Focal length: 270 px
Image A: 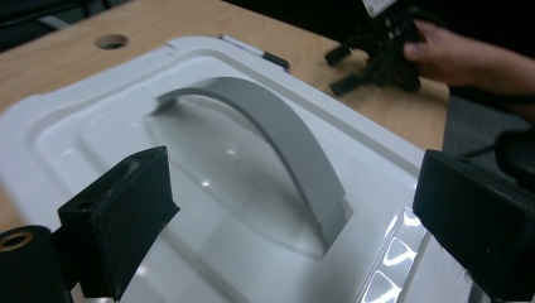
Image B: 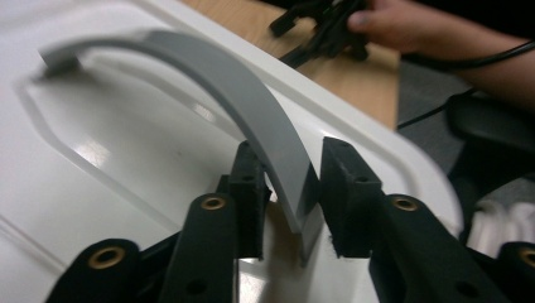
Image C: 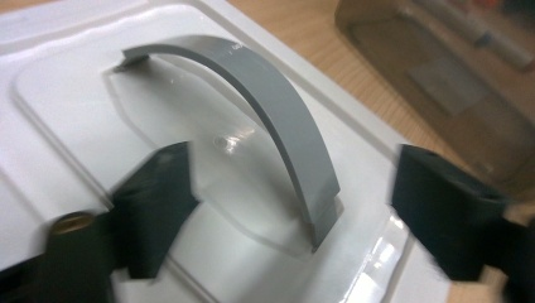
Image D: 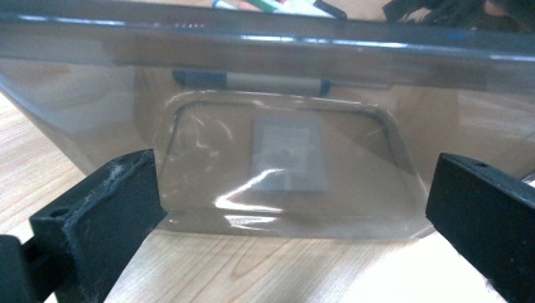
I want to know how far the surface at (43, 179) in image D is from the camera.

around 6.9 inches

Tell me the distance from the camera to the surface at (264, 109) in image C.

around 3.5 inches

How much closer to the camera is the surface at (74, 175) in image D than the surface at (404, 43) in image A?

7.2 inches

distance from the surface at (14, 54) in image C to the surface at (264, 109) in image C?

around 5.3 inches

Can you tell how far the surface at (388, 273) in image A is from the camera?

around 9.5 inches

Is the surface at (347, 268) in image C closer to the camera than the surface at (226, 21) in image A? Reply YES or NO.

YES

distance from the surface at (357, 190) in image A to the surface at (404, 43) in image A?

around 8.4 inches

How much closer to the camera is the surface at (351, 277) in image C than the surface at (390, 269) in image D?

1.6 inches

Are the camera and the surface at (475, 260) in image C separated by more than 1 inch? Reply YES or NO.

YES

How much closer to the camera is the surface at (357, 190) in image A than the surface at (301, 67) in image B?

4.0 inches

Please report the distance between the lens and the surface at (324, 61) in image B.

around 16.2 inches

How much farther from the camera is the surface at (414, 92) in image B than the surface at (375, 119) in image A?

39.8 inches

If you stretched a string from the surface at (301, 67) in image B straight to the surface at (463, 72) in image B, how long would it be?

around 8.9 inches

